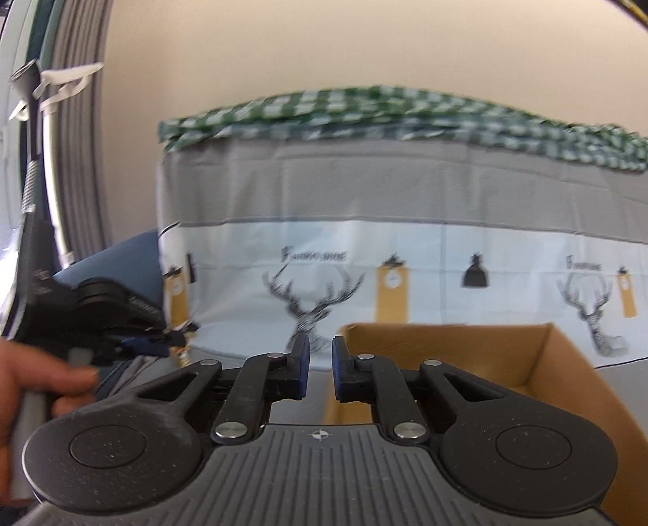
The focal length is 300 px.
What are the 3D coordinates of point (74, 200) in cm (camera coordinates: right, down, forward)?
(-76.1, -21.8, 68.3)

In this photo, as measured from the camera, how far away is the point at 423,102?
555mm

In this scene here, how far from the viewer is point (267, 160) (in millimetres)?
576

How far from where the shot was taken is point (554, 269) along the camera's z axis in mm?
498

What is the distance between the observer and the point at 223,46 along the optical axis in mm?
653

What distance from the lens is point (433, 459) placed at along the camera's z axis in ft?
0.155

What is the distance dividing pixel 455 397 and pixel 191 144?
0.652 m

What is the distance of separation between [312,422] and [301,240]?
1.134ft

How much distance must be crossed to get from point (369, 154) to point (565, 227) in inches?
18.47

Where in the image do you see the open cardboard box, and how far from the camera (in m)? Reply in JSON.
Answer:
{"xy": [465, 344], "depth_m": 0.324}

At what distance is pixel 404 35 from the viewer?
0.598m

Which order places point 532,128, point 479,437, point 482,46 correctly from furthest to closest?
point 482,46 → point 532,128 → point 479,437

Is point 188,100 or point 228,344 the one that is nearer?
point 228,344

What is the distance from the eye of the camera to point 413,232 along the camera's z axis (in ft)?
1.826

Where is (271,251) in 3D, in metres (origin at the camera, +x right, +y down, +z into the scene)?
(-0.098, -0.041, 0.589)

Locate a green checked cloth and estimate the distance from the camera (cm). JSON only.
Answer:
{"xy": [364, 113], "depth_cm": 52.7}

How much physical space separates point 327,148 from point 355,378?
1.779 ft

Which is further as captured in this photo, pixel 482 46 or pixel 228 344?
pixel 482 46

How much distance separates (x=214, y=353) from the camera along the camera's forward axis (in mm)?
477
